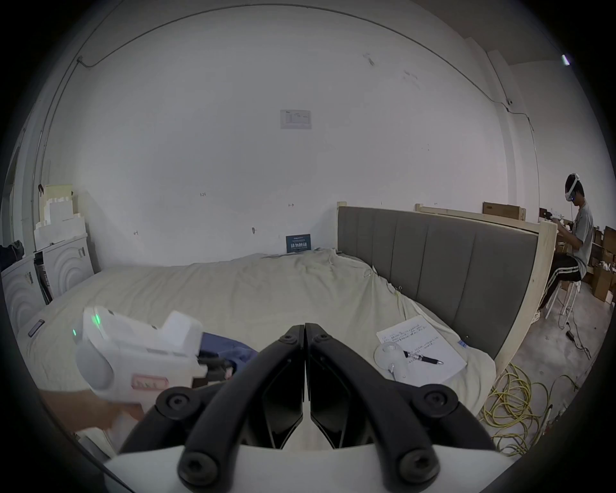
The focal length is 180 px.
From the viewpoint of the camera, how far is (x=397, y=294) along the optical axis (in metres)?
0.559

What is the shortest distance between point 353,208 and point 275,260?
0.548m

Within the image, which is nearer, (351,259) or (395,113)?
(351,259)

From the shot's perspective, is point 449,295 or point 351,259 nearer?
point 449,295

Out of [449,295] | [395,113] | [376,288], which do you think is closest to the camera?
[449,295]

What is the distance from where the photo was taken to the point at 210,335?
1.424ft

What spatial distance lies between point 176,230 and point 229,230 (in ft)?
1.336

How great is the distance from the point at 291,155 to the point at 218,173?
1.683 ft

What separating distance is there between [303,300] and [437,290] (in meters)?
0.439

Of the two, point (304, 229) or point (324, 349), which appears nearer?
point (324, 349)

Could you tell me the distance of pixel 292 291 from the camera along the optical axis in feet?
2.258

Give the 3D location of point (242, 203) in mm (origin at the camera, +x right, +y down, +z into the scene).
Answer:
(-444, -294, 1160)

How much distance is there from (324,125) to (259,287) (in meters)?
1.184

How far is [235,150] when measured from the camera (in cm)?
106.1

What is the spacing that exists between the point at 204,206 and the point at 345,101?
1335 millimetres

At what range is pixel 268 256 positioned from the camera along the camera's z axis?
117.1 centimetres

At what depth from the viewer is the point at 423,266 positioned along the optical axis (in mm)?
485

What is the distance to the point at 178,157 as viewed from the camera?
966mm

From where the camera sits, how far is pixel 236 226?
1.181 meters

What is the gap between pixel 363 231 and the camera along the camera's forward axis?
87.1 centimetres

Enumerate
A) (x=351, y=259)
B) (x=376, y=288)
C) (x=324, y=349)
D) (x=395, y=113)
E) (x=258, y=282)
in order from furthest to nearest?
(x=395, y=113) → (x=351, y=259) → (x=258, y=282) → (x=376, y=288) → (x=324, y=349)

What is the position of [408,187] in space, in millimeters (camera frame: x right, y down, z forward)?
(893, -527, 1421)

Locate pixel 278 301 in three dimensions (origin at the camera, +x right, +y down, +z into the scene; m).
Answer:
(-0.107, 0.195, 0.623)
